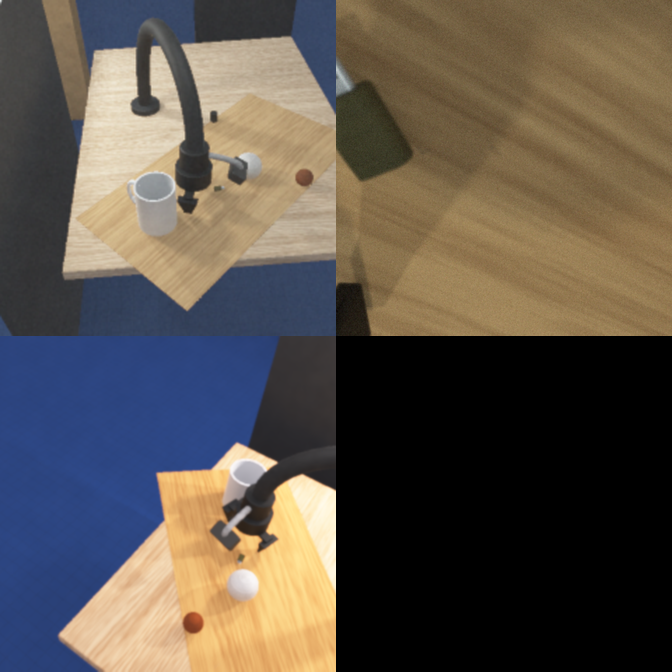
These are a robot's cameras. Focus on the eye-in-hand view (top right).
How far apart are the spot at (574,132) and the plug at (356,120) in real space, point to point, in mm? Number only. 46
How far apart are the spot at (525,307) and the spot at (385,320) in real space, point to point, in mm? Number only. 42
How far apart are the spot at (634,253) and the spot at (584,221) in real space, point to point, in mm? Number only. 18
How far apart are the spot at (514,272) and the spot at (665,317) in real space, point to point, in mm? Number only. 49
